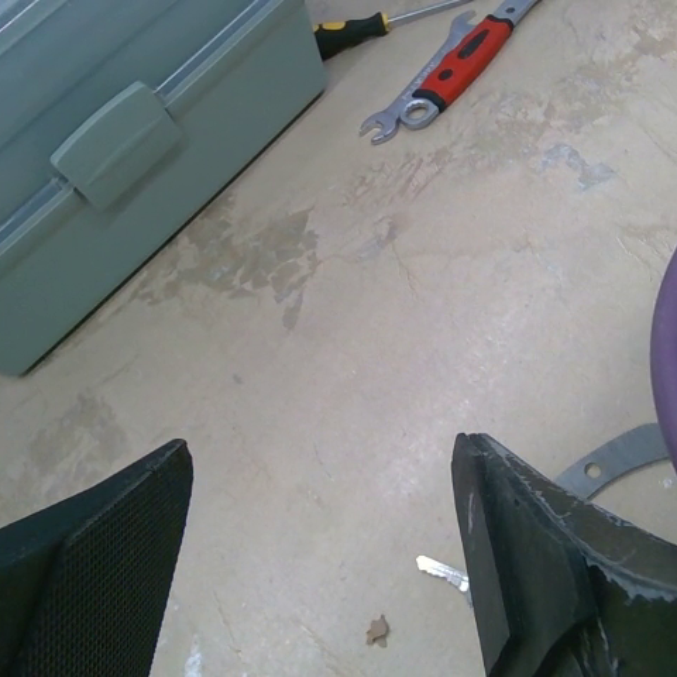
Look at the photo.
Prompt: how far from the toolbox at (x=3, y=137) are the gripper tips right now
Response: around 396 millimeters

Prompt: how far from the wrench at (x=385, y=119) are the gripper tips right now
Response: around 446 millimeters

